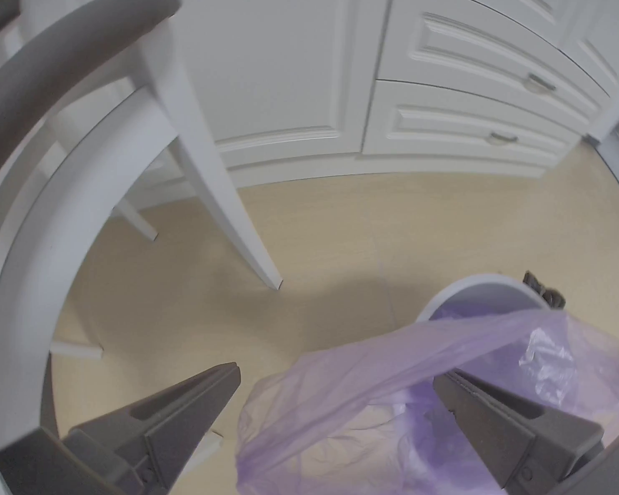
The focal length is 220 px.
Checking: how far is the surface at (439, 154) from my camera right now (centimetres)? 48.2 centimetres
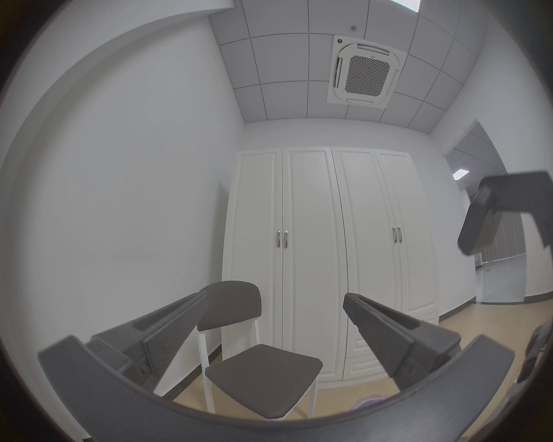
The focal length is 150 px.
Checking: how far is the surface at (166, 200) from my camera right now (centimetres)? 72.4 centimetres
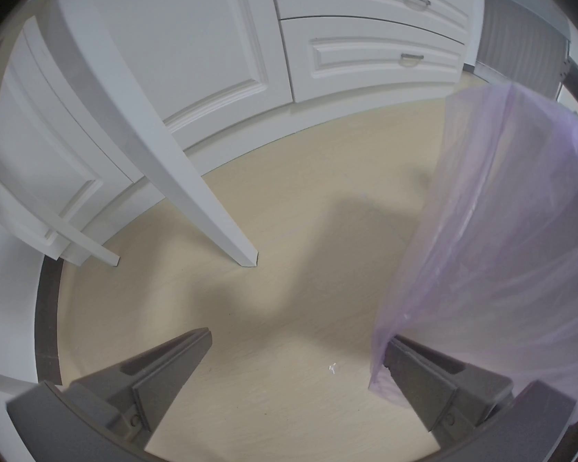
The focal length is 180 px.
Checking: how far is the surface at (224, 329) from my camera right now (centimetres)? 22.5 centimetres
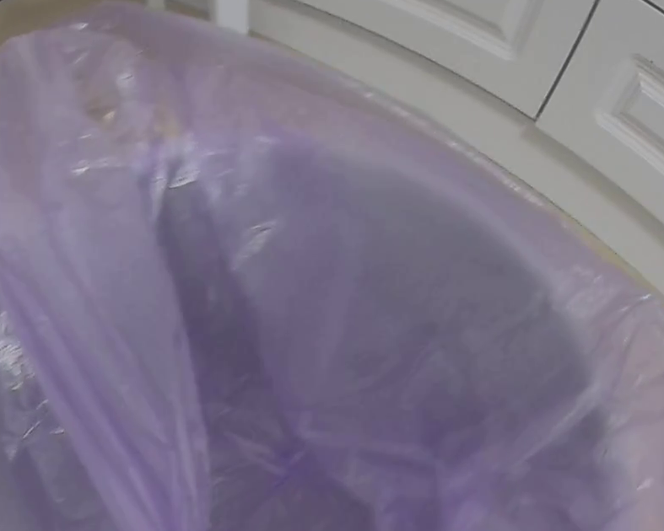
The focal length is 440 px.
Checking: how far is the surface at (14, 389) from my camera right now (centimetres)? 11.8 centimetres
